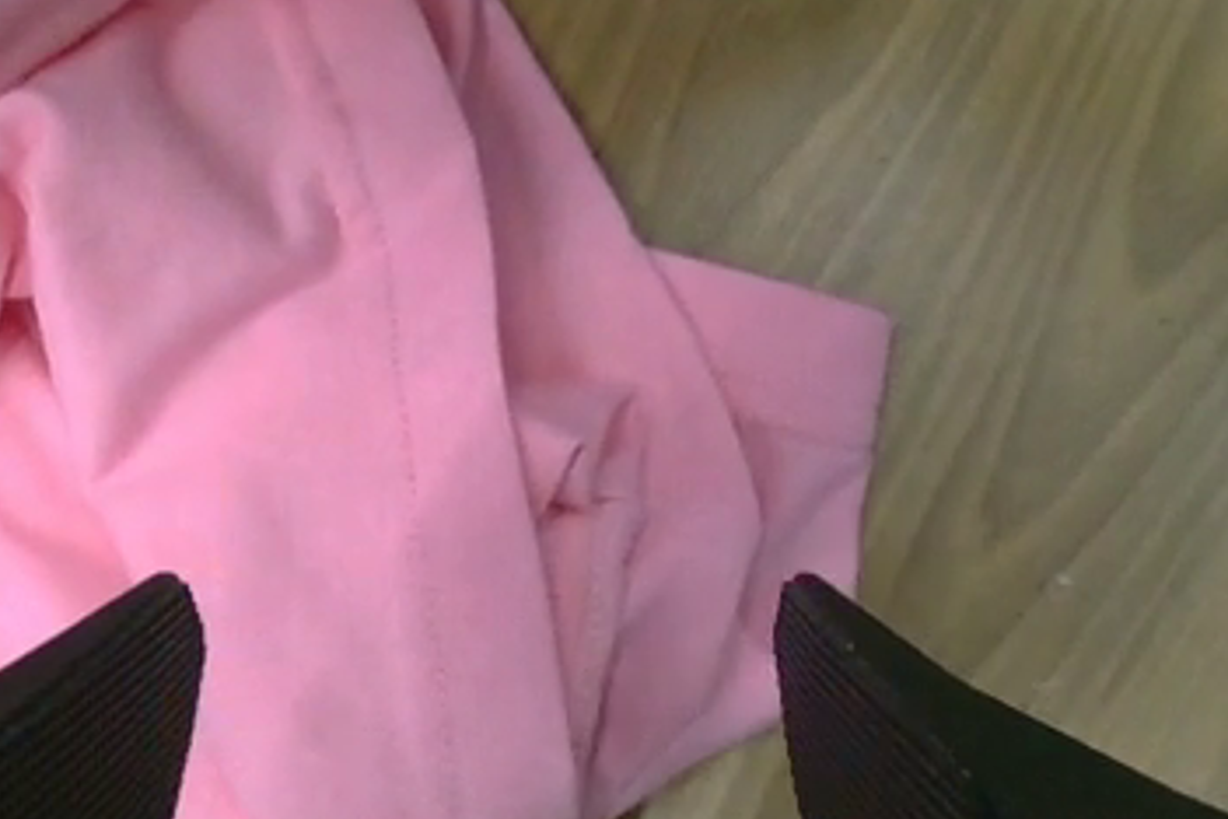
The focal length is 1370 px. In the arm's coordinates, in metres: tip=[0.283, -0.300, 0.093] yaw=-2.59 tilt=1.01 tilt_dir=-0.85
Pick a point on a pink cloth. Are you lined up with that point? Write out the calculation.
Pink cloth: pixel (64, 190)
Where the gripper would land if it went straight down: (588, 581)
Gap right in the picture ≈ -0.068 m
Gap up in the picture ≈ 0.055 m
Picture right, in the arm's axes = (cos(yaw), sin(yaw)) = (cos(-2.59), sin(-2.59)) = (-0.852, -0.524)
Picture up, in the arm's axes = (-sin(yaw), cos(yaw)) = (0.524, -0.852)
Move = gap right × picture right + gap up × picture up = -0.068 × (-0.852, -0.524) + 0.055 × (0.524, -0.852) = (0.087, -0.011) m
Goal = tip + move = (0.283, -0.300) + (0.087, -0.011) = (0.370, -0.311) m
Distance to move = √(0.087² + (-0.011)²) = 0.088 m
Lined up (within 0.02 m)? 0.088 ≥ 0.02, so no
